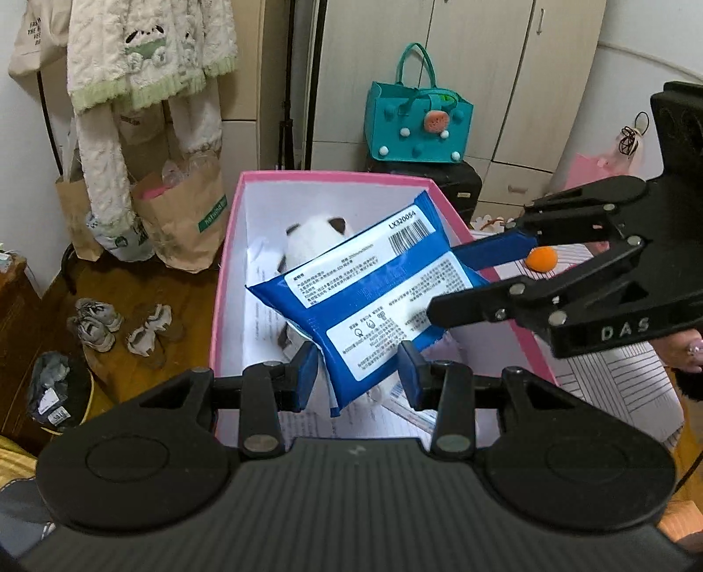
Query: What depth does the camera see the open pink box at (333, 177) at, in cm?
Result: 32.4
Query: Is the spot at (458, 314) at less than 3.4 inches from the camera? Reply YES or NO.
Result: NO
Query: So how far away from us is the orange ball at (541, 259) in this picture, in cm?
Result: 42.0
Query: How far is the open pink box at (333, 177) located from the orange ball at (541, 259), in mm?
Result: 318
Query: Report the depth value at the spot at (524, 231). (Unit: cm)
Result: 17.6
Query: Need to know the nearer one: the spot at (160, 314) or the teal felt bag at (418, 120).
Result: teal felt bag at (418, 120)
